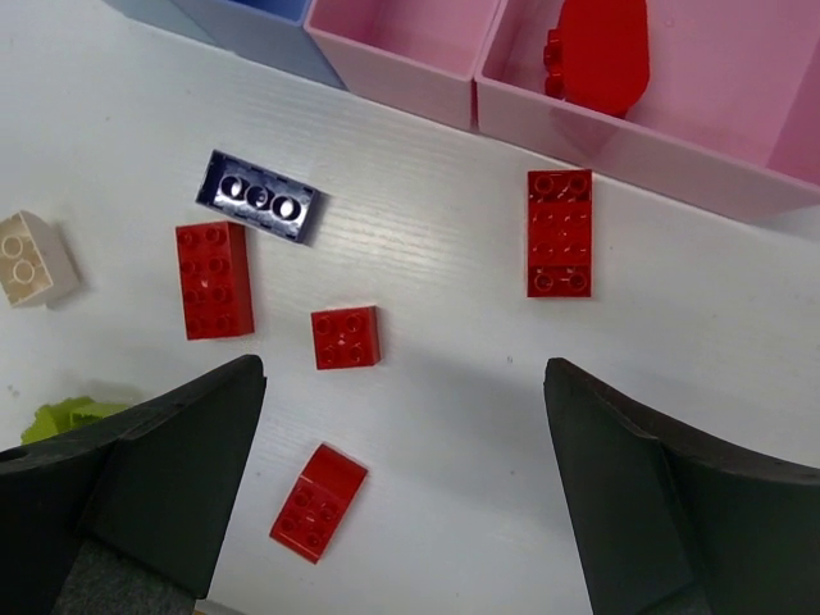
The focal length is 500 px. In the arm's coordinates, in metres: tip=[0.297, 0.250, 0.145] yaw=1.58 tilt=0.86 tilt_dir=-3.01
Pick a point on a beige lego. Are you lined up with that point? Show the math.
Beige lego: at (39, 274)
Where the gripper would land, going straight down: (446, 335)
Error right in the image ≈ -0.229 m
Error up in the image ≈ 0.034 m
Image right, in the arm's axes = (cos(yaw), sin(yaw)) = (cos(1.58), sin(1.58)) = (-0.009, 1.000)
Image up, in the arm's axes = (-sin(yaw), cos(yaw)) = (-1.000, -0.009)
Move = error right × image right + error up × image up = -0.229 × (-0.009, 1.000) + 0.034 × (-1.000, -0.009) = (-0.032, -0.229) m
Goal = tip + move = (0.297, 0.250) + (-0.032, -0.229) = (0.265, 0.021) m
Distance to move = √((-0.032)² + (-0.229)²) = 0.231 m
Lined up (within 0.02 m)? 0.231 ≥ 0.02, so no
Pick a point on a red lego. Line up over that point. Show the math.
Red lego: at (328, 483)
Where the gripper would land, going straight down: (446, 335)
Error right in the image ≈ -0.062 m
Error up in the image ≈ -0.079 m
Image right, in the arm's axes = (cos(yaw), sin(yaw)) = (cos(1.58), sin(1.58)) = (-0.009, 1.000)
Image up, in the arm's axes = (-sin(yaw), cos(yaw)) = (-1.000, -0.009)
Move = error right × image right + error up × image up = -0.062 × (-0.009, 1.000) + (-0.079) × (-1.000, -0.009) = (0.080, -0.061) m
Goal = tip + move = (0.297, 0.250) + (0.080, -0.061) = (0.377, 0.189) m
Distance to move = √(0.080² + (-0.061)²) = 0.101 m
Lined up already (within 0.02 m)? 0.101 ≥ 0.02, so no
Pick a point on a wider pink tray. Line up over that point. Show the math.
Wider pink tray: at (721, 135)
Where the gripper would land, going straight down: (446, 335)
Error right in the image ≈ 0.141 m
Error up in the image ≈ 0.104 m
Image right, in the arm's axes = (cos(yaw), sin(yaw)) = (cos(1.58), sin(1.58)) = (-0.009, 1.000)
Image up, in the arm's axes = (-sin(yaw), cos(yaw)) = (-1.000, -0.009)
Move = error right × image right + error up × image up = 0.141 × (-0.009, 1.000) + 0.104 × (-1.000, -0.009) = (-0.105, 0.140) m
Goal = tip + move = (0.297, 0.250) + (-0.105, 0.140) = (0.192, 0.390) m
Distance to move = √((-0.105)² + 0.140²) = 0.175 m
Lined up already (within 0.02 m)? 0.175 ≥ 0.02, so no
